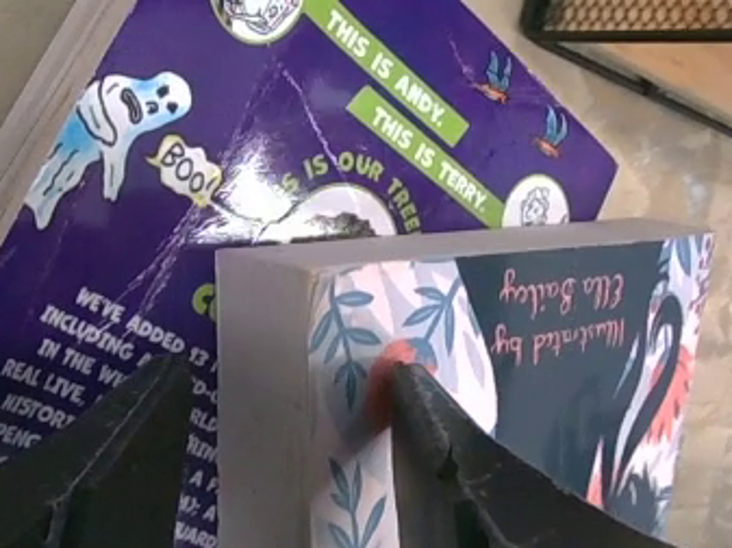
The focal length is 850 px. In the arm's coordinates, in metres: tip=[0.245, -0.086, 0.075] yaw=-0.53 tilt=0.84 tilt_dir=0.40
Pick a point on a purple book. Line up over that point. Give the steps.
Purple book: at (298, 85)
Going straight down, the gripper lands at: (286, 372)
Offset right in the image ≈ 0.011 m
Offset up in the image ≈ 0.049 m
Image right, in the arm's axes = (cos(yaw), sin(yaw)) = (cos(-0.53), sin(-0.53)) = (0.863, -0.506)
Image up, in the arm's axes = (-sin(yaw), cos(yaw)) = (0.506, 0.863)
Move = offset right × image right + offset up × image up = 0.011 × (0.863, -0.506) + 0.049 × (0.506, 0.863) = (0.034, 0.037) m
New position = tip + move = (0.245, -0.086) + (0.034, 0.037) = (0.279, -0.049) m
Length of the move = √(0.034² + 0.037²) = 0.050 m
Lined up already (within 0.02 m)? 0.050 ≥ 0.02, so no
